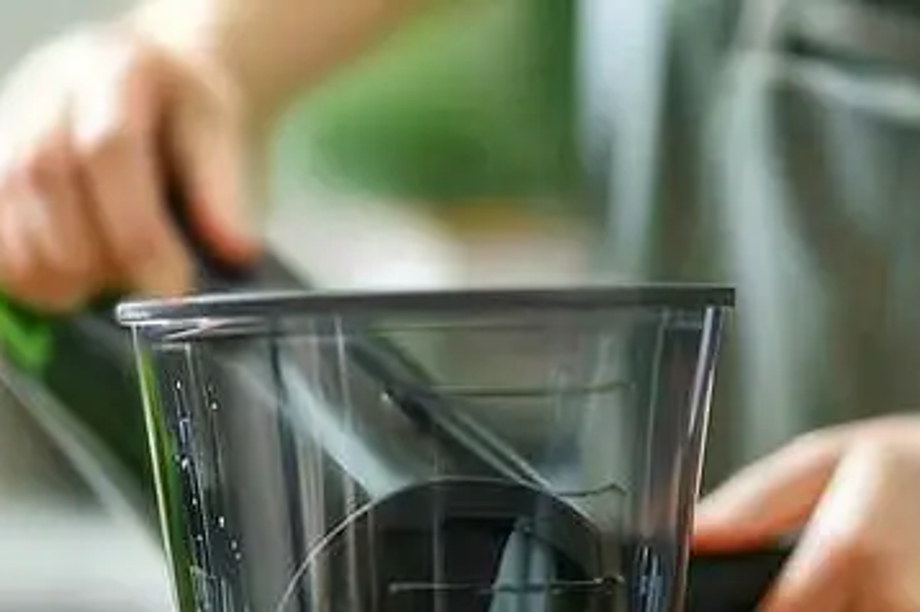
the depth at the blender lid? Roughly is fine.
1.17 meters

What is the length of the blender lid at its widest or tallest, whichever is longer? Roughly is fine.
0.16 meters

